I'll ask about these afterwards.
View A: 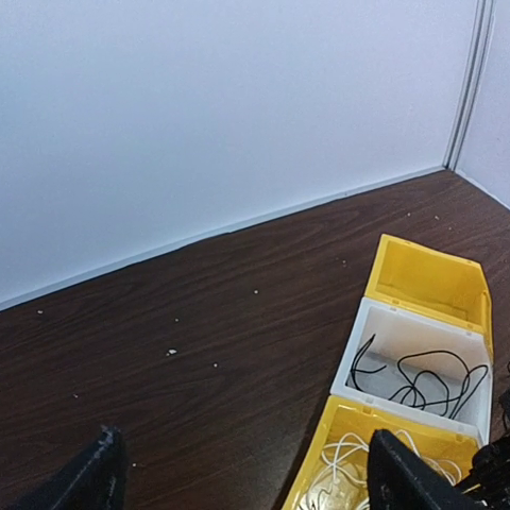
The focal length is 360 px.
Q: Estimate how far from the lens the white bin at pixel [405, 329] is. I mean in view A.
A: 13.9 in.
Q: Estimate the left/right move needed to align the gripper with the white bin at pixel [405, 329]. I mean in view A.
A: Right: 6.7 in.
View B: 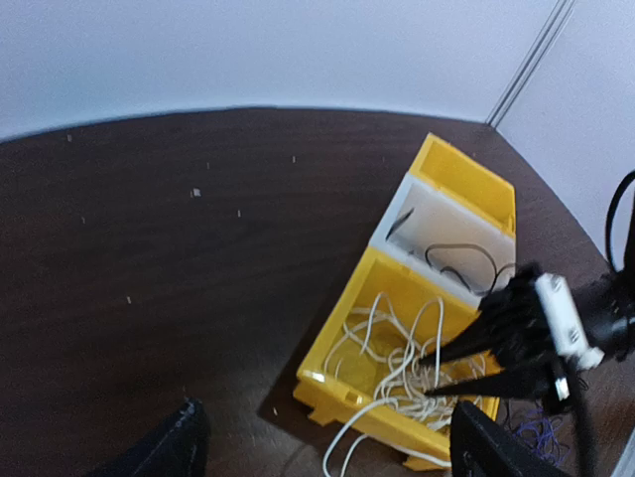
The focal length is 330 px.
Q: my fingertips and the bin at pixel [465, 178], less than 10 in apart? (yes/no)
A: No.
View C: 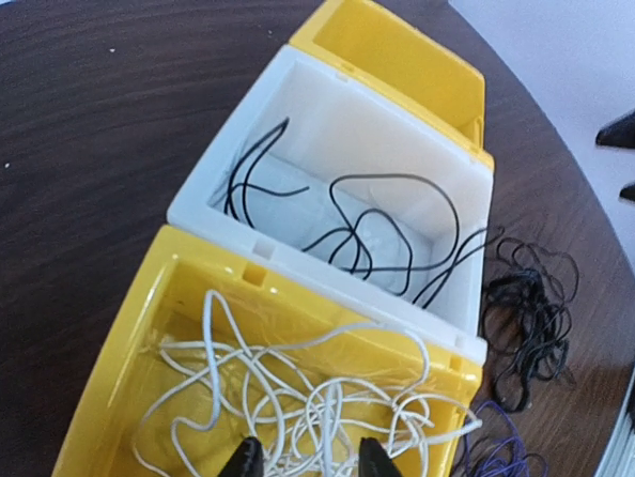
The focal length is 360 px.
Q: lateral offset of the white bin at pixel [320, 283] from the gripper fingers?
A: Right: 0.1 in.
